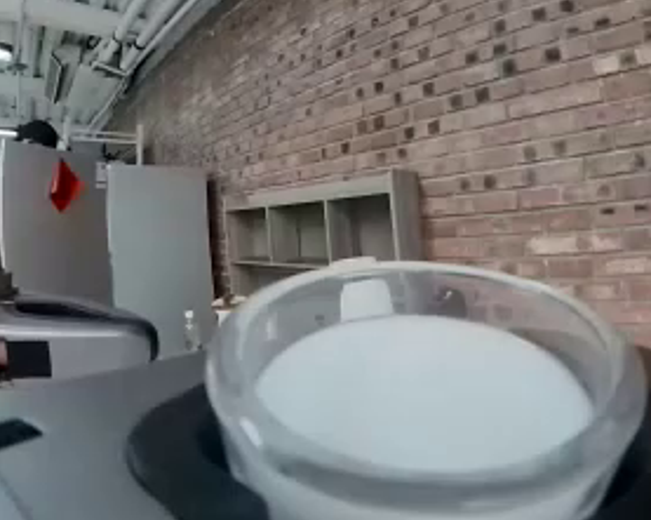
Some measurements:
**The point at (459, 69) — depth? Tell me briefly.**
Roughly 0.83 metres from the viewpoint.

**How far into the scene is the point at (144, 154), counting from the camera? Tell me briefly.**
2.96 metres.

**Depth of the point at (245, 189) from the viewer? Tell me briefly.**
The depth is 1.72 metres.

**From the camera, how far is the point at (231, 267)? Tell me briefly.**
Roughly 1.56 metres from the viewpoint.

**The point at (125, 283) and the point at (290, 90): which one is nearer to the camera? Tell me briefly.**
Going with the point at (290, 90).

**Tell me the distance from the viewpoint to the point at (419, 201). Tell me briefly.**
1.01 metres or so.

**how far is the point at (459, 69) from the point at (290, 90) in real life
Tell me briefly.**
My estimate is 0.79 metres.

